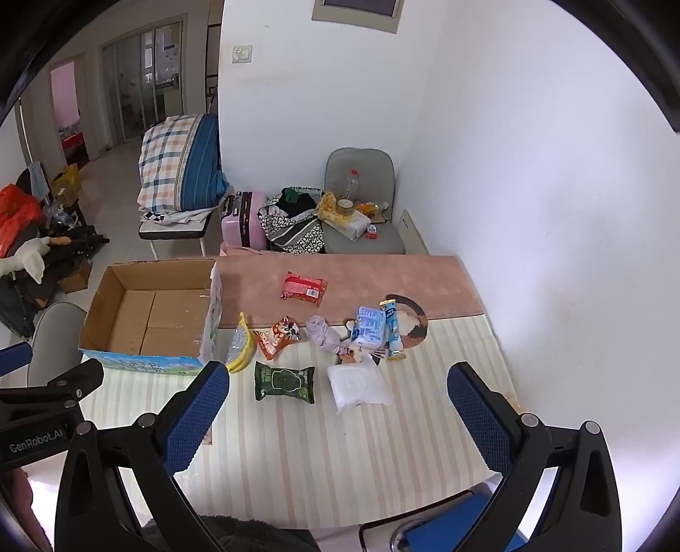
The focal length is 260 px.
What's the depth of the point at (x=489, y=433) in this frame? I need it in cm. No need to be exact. 7cm.
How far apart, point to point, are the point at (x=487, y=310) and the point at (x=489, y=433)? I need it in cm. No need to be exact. Looks like 80cm.
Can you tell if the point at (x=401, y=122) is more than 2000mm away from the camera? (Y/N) N
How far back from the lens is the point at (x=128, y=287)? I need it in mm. About 592mm from the camera.
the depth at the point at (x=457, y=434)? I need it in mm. The depth is 507mm.
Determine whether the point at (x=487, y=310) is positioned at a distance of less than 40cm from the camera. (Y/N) N
